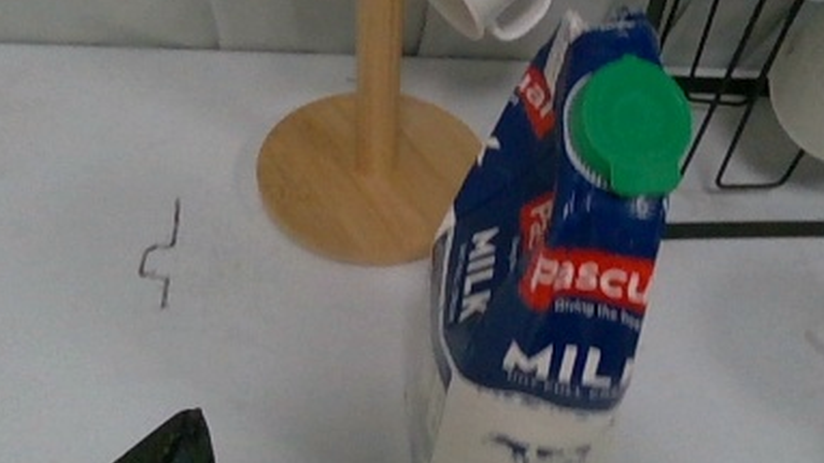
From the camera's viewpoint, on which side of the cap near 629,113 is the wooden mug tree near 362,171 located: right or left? Left.
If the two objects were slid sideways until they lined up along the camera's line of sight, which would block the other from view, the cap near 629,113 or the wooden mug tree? The cap.
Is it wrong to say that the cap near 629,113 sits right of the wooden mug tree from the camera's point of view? No.
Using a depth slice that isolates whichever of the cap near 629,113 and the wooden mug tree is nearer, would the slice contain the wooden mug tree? No.
